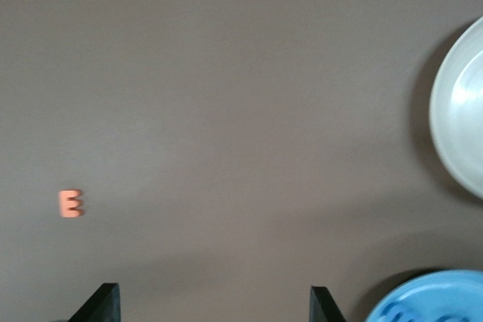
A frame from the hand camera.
(1) Which way is the beige plate at (472, 133) from the fingertips, left or right, and how far in m?
Solution: right: 0.249
(2) Q: lateral offset of the blue plate at (458, 304) from the end effector's fingertips. (Unit: m)
Solution: right: 0.246
(3) What depth would a depth sensor at the camera report for the beige plate at (472, 133) in m? Just the number.
Solution: 0.324
(4) wrist view, how much up or down to line the jaws with the beige plate at (472, 133) in m?
Solution: up: 0.094
